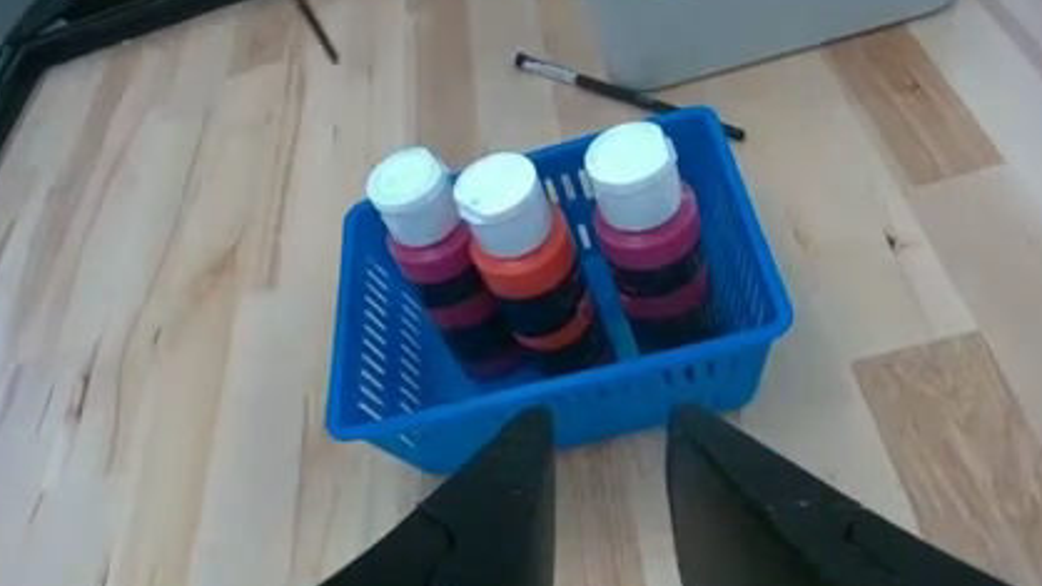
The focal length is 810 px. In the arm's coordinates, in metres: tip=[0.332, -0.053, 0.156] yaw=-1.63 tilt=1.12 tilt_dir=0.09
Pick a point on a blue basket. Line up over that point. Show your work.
Blue basket: at (716, 377)
Going straight down, the gripper lands: below the picture
Offset right in the picture ~ 0.010 m
Offset up in the picture ~ 0.102 m
Picture right, in the arm's axes = (cos(yaw), sin(yaw)) = (cos(-1.63), sin(-1.63)) = (-0.059, -0.998)
Picture up, in the arm's axes = (-sin(yaw), cos(yaw)) = (0.998, -0.059)
Move = offset right * picture right + offset up * picture up = 0.010 * (-0.059, -0.998) + 0.102 * (0.998, -0.059) = (0.101, -0.016) m
New position = tip + move = (0.332, -0.053) + (0.101, -0.016) = (0.433, -0.069) m
Length of the move = sqrt(0.101**2 + (-0.016)**2) = 0.102 m
Lined up before moving (within 0.02 m)? 0.102 >= 0.02, so no
